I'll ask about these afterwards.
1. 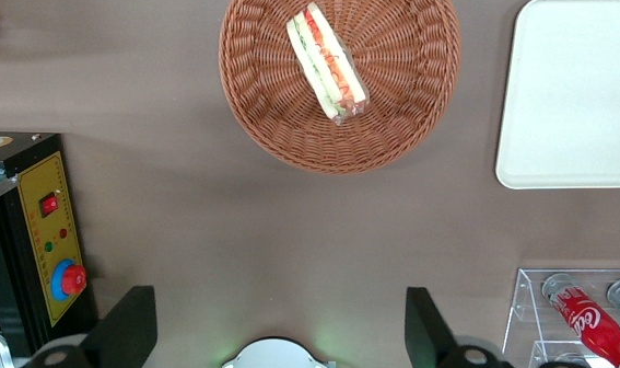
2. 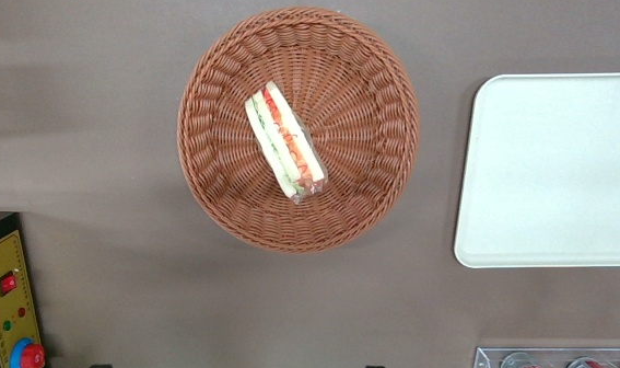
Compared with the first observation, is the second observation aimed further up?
yes
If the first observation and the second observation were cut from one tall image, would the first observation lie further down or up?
down
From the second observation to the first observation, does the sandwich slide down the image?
no
